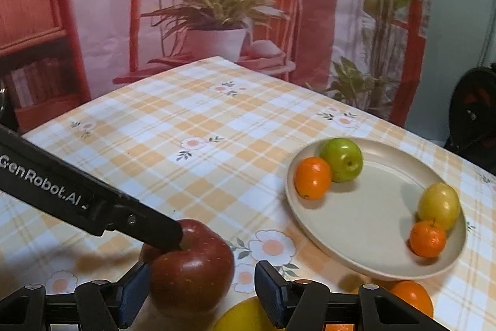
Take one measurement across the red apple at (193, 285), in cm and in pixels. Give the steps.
Physical size: about 4.1 cm
Edge pixels: (182, 238), (201, 314)
Size in pixels = sqrt((201 - 182)^2 + (314 - 238)^2) = 78 px
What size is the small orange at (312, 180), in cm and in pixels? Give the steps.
Physical size: about 4.1 cm
Edge pixels: (312, 156), (312, 200)
Size in pixels = 200 - 156 = 44 px
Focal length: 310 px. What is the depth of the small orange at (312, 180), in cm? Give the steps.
Depth = focal length * physical size / size in pixels = 310 * 4.1 / 44 = 28.9 cm
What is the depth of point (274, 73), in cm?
74.3
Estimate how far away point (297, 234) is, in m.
0.257
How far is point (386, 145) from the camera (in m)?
0.313
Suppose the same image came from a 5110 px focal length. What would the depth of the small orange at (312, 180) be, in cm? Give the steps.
Depth = focal length * physical size / size in pixels = 5110 * 4.1 / 44 = 476.2 cm
